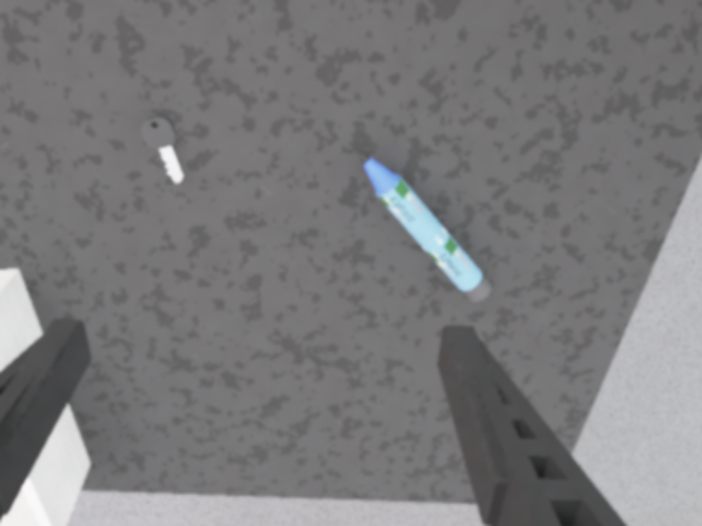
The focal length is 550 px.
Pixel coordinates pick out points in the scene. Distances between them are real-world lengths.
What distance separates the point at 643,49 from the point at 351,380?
0.954 ft

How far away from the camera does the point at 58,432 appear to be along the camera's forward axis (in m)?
0.41

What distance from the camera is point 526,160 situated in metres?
0.35

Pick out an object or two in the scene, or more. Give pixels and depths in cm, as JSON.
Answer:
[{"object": "marker", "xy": [426, 230], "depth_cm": 34.9}, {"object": "key", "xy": [163, 143], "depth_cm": 31.9}]

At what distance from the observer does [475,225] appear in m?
0.37

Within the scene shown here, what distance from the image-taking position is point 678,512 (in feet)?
6.24

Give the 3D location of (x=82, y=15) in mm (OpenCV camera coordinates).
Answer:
(-145, -133, 281)

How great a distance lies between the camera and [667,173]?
36.1 centimetres

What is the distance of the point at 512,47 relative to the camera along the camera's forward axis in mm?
311

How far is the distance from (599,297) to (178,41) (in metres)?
0.33

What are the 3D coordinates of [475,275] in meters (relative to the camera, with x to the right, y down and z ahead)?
(0.080, 0.007, 0.372)

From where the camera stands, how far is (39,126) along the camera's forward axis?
0.31m

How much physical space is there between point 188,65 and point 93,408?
285mm

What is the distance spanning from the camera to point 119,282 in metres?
0.37
